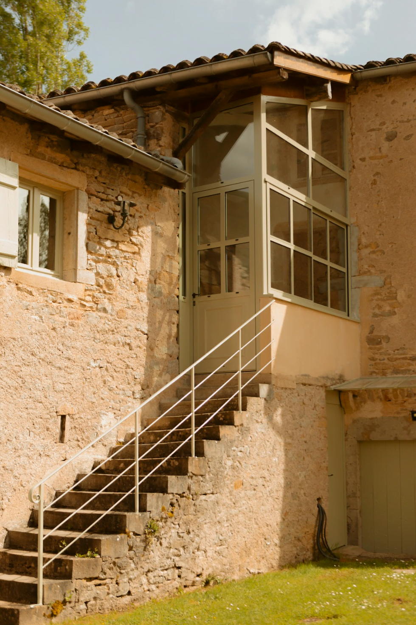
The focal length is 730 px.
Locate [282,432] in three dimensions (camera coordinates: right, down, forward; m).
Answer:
(0.83, 1.34, 8.16)

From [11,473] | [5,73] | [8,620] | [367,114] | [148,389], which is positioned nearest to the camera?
[8,620]

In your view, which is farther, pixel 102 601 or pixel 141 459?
pixel 141 459

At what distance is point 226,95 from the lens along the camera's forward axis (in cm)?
858

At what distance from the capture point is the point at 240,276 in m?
8.79

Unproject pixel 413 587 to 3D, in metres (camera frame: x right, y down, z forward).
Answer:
(1.91, 2.56, 6.77)

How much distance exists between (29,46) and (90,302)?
11396 mm

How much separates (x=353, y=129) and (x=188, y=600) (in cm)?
687

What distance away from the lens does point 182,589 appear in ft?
21.0

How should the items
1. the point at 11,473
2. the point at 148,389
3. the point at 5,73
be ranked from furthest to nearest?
the point at 5,73 > the point at 148,389 > the point at 11,473

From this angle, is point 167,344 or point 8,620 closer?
point 8,620

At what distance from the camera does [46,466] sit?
6789mm

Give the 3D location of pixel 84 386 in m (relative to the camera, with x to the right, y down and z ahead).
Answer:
(-1.24, 0.74, 7.30)

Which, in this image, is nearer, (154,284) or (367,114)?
(154,284)

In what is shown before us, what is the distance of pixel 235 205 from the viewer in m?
8.97

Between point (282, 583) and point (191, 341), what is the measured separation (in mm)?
3148

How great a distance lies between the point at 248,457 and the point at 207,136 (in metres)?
4.23

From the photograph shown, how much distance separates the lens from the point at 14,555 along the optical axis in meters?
6.07

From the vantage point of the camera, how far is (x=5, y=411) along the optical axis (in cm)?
645

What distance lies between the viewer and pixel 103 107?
9445mm

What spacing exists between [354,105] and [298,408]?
4.54m

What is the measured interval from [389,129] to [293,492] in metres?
5.15

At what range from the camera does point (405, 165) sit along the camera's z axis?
994 cm
